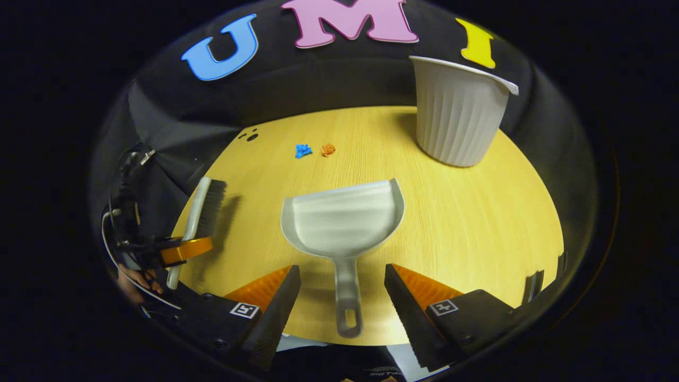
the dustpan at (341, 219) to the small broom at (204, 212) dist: 22.6cm.
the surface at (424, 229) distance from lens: 23.4cm.
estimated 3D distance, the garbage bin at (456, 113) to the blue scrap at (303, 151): 35.2cm.
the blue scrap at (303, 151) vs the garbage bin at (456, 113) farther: The blue scrap.
